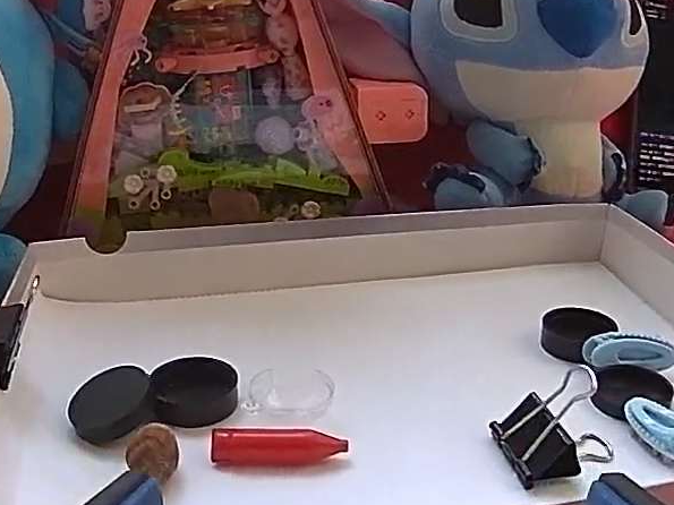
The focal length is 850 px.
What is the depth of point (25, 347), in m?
0.340
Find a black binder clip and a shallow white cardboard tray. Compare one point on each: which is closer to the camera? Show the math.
Black binder clip: at (531, 438), depth ≈ 28.7 cm
Shallow white cardboard tray: at (425, 310), depth ≈ 39.3 cm
Compare the depths: 28.7 < 39.3
Closer: black binder clip
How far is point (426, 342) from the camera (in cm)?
36.5
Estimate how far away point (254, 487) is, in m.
0.270
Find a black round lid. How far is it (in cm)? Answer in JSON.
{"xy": [110, 408], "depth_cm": 28.6}
